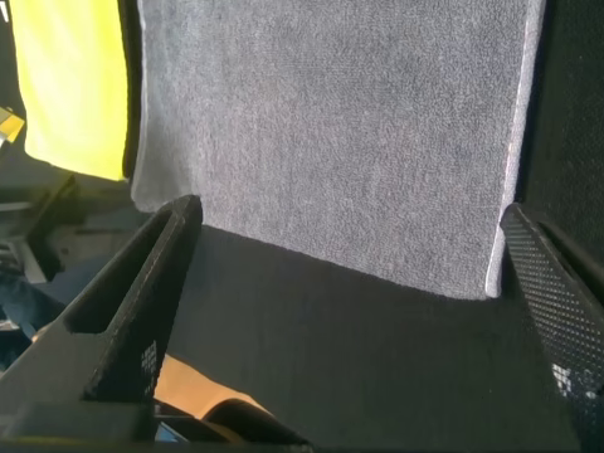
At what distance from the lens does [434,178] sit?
0.733ft

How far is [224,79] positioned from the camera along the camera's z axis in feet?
1.030

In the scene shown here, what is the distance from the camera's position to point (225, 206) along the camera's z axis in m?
0.340

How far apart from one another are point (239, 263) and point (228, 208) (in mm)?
50

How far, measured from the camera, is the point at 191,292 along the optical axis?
41.3 centimetres

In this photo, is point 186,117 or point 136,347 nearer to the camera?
point 136,347

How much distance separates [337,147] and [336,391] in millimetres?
180

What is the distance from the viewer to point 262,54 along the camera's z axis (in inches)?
11.22

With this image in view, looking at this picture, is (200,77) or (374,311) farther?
(200,77)

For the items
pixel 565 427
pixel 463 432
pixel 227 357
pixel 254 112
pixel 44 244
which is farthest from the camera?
pixel 227 357

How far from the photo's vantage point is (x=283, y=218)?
0.300 meters

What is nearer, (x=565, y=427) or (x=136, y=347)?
(x=136, y=347)

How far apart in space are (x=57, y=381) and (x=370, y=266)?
0.207m

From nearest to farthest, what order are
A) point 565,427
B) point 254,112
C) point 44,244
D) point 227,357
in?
point 565,427 < point 254,112 < point 44,244 < point 227,357

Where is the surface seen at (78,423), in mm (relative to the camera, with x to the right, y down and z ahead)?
(-34, 30, 62)

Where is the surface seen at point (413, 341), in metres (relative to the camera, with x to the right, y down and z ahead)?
(0.071, 0.073, 0.255)

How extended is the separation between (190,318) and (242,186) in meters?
0.174

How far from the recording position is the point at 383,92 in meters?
0.233

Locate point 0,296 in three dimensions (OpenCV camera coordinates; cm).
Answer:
(-81.6, 18.9, 112.6)

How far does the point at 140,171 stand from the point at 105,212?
5.3 cm

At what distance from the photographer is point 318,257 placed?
0.934ft

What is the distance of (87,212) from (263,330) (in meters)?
0.207

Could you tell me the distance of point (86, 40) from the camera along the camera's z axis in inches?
17.23
